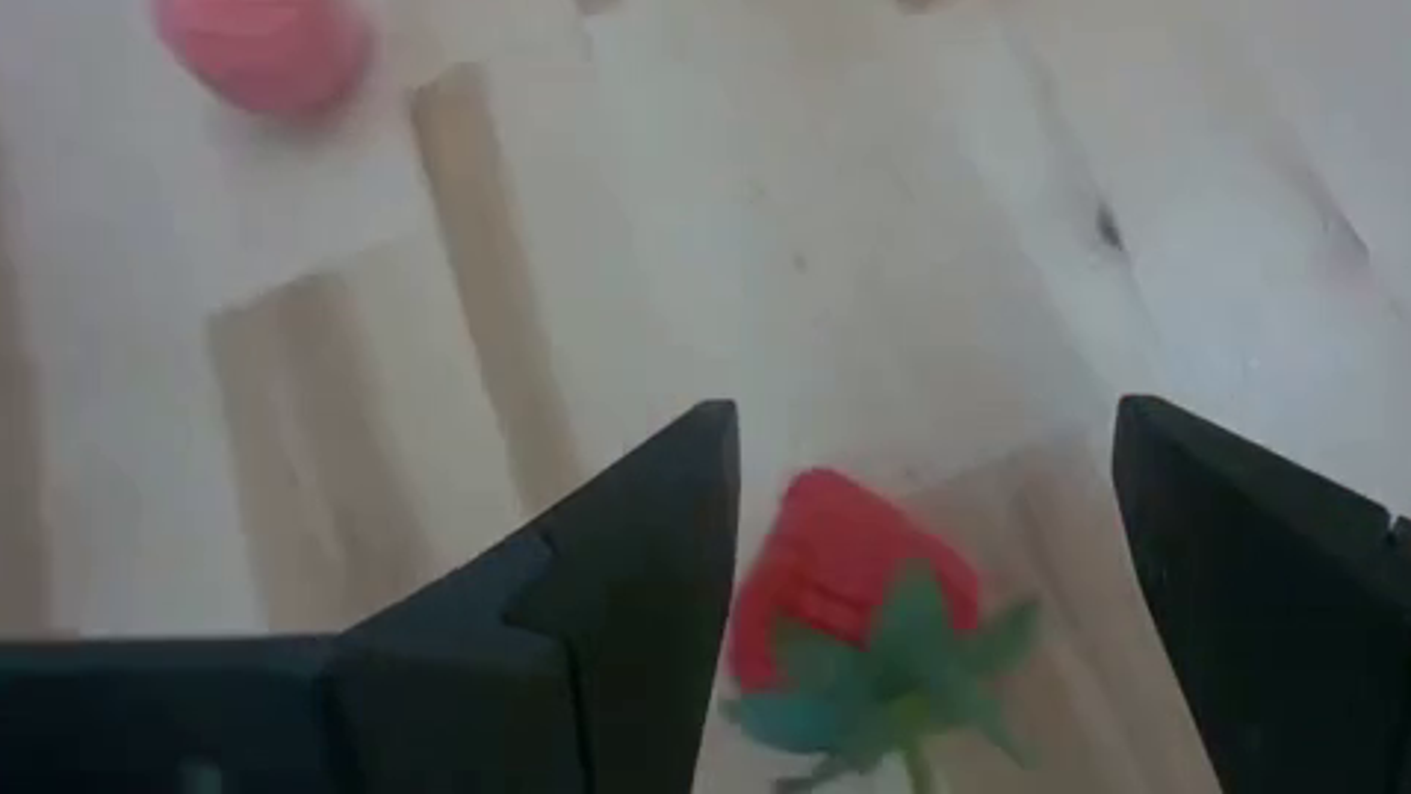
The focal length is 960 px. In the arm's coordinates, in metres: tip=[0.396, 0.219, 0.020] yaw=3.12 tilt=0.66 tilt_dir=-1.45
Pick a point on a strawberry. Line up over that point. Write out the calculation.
Strawberry: at (866, 650)
Going straight down, the gripper lands at: (937, 460)
Offset right in the picture ≈ -0.008 m
Offset up in the picture ≈ -0.024 m
Picture right, in the arm's axes = (cos(yaw), sin(yaw)) = (cos(3.12), sin(3.12)) = (-1.000, 0.022)
Picture up, in the arm's axes = (-sin(yaw), cos(yaw)) = (-0.022, -1.000)
Move = offset right · picture right + offset up · picture up = -0.008 · (-1.000, 0.022) + (-0.024) · (-0.022, -1.000) = (0.009, 0.024) m
Target = tip + move = (0.396, 0.219) + (0.009, 0.024) = (0.405, 0.243) m
Distance to move = √(0.009² + 0.024²) = 0.026 m
Lined up before moving (within 0.02 m)? 0.026 ≥ 0.02, so no
